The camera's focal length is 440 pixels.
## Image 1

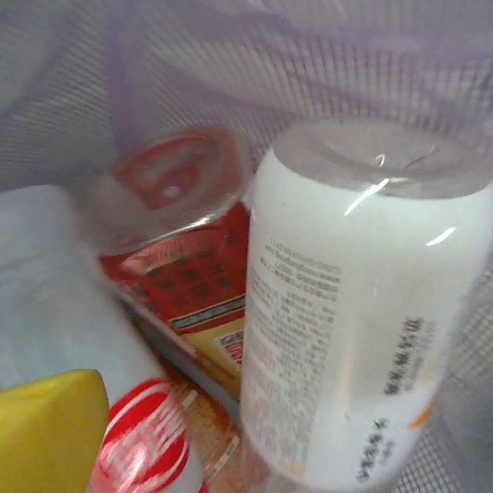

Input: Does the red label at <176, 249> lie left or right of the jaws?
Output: left
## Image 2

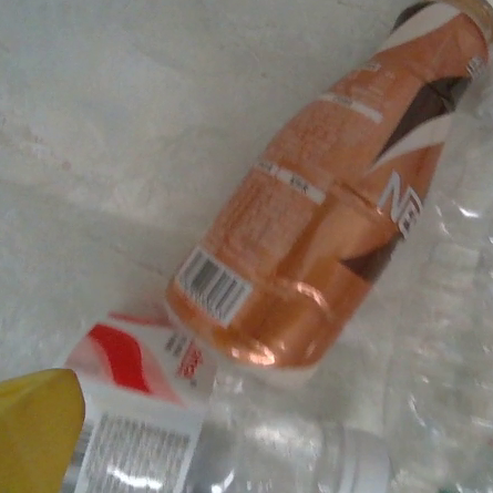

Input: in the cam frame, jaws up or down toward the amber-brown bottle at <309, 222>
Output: up
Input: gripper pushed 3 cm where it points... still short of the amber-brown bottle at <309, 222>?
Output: Yes.
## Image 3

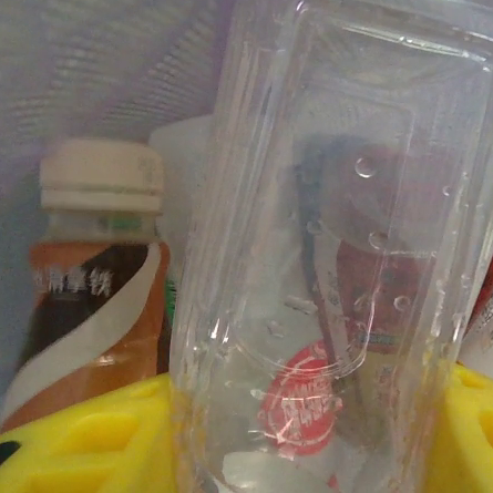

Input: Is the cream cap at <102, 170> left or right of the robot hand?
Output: left
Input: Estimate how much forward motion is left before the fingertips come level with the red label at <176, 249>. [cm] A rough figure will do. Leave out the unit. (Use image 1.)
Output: 5
